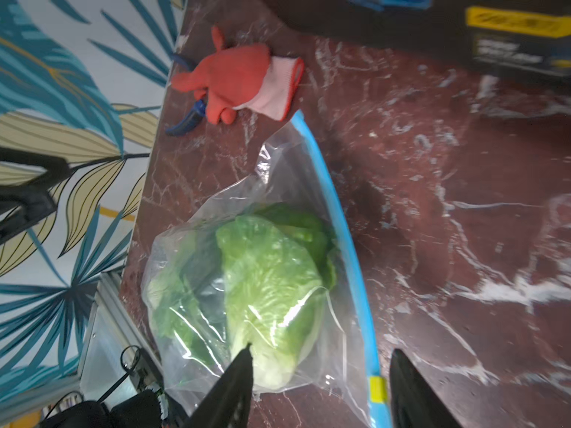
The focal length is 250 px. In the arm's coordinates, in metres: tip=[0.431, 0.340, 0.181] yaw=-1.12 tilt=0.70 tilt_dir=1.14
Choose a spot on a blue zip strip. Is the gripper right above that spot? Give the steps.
Blue zip strip: at (380, 421)
Spot straight below the gripper: (401, 286)
Offset right in the picture ≈ 0.001 m
Offset up in the picture ≈ -0.069 m
Picture right, in the arm's axes = (cos(yaw), sin(yaw)) = (cos(-1.12), sin(-1.12)) = (0.436, -0.900)
Picture up, in the arm's axes = (-sin(yaw), cos(yaw)) = (0.900, 0.436)
Move = offset right * picture right + offset up * picture up = 0.001 * (0.436, -0.900) + (-0.069) * (0.900, 0.436) = (-0.062, -0.031) m
Target = tip + move = (0.431, 0.340) + (-0.062, -0.031) = (0.369, 0.309) m
Length of the move = sqrt((-0.062)^2 + (-0.031)^2) = 0.069 m
Lined up (within 0.02 m)? 0.069 >= 0.02, so no
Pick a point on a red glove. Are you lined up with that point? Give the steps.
Red glove: at (252, 79)
Spot straight below the gripper: (401, 286)
Offset right in the picture ≈ -0.169 m
Offset up in the picture ≈ 0.221 m
Picture right, in the arm's axes = (cos(yaw), sin(yaw)) = (cos(-1.12), sin(-1.12)) = (0.436, -0.900)
Picture up, in the arm's axes = (-sin(yaw), cos(yaw)) = (0.900, 0.436)
Move = offset right * picture right + offset up * picture up = -0.169 * (0.436, -0.900) + 0.221 * (0.900, 0.436) = (0.125, 0.248) m
Target = tip + move = (0.431, 0.340) + (0.125, 0.248) = (0.556, 0.588) m
Length of the move = sqrt(0.125^2 + 0.248^2) = 0.278 m
Lined up (within 0.02 m)? 0.278 >= 0.02, so no
